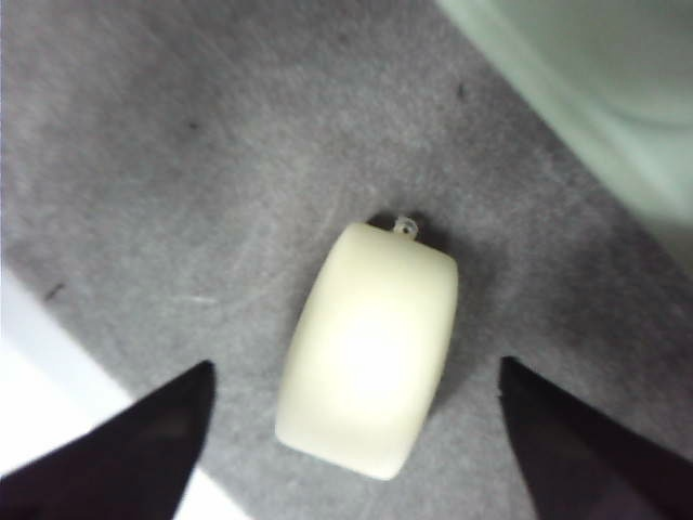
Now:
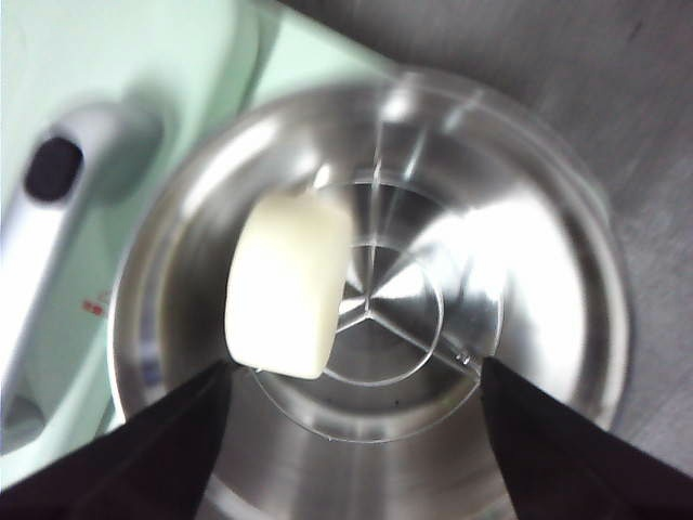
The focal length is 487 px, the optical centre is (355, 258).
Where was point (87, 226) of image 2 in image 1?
out of view
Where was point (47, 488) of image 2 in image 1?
on the gripper
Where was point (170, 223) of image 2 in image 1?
out of view
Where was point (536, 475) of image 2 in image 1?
on the gripper
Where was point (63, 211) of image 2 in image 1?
out of view
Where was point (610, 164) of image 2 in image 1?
out of view
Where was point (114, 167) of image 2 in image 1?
out of view
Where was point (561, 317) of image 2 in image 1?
out of view
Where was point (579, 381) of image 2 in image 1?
out of view
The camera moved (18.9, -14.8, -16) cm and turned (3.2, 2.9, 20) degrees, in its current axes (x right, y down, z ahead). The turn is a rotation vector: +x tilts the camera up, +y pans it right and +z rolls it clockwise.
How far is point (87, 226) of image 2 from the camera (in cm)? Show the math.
In image 1: out of view, so can't triangulate
Depth ≈ 18.1 cm
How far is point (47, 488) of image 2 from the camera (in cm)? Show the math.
In image 1: it moves with the camera, so can't triangulate
Depth ≈ 7.0 cm
